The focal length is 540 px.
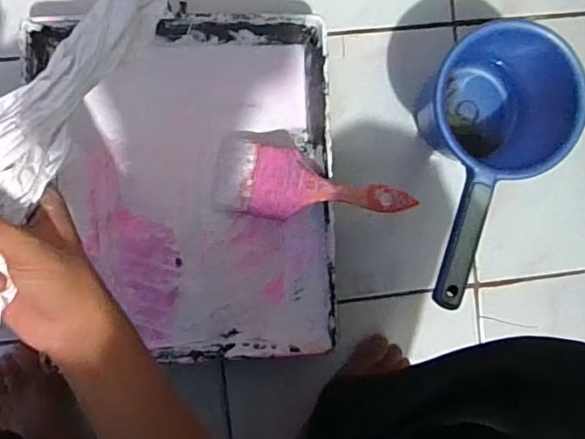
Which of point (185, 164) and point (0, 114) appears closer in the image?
point (0, 114)

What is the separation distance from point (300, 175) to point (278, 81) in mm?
118

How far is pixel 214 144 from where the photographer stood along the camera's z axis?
1.861 ft

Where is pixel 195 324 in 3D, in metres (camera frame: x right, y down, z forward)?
(-0.100, 0.107, 0.567)

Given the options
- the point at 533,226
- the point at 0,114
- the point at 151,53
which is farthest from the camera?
the point at 533,226

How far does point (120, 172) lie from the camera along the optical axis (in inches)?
21.99

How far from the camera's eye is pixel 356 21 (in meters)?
0.58

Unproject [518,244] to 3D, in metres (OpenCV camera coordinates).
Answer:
(0.279, 0.029, 0.659)

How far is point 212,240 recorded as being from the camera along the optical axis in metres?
0.57

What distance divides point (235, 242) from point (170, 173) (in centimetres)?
9.9

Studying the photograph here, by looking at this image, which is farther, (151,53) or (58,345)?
(151,53)

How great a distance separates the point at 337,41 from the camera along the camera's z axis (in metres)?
0.59

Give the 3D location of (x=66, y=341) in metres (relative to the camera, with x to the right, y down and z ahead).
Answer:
(-0.147, 0.078, 0.359)

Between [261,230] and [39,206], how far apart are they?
247mm

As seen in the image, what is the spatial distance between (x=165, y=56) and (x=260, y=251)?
0.737 ft

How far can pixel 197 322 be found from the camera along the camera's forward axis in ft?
1.86

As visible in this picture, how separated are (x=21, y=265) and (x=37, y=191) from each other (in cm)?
5.2

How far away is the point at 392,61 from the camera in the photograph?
597 millimetres

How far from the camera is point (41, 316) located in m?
0.35

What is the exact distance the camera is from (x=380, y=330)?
642mm

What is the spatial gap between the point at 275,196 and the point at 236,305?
0.12m

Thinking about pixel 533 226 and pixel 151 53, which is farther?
pixel 533 226

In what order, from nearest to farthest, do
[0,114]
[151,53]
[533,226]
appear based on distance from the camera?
1. [0,114]
2. [151,53]
3. [533,226]
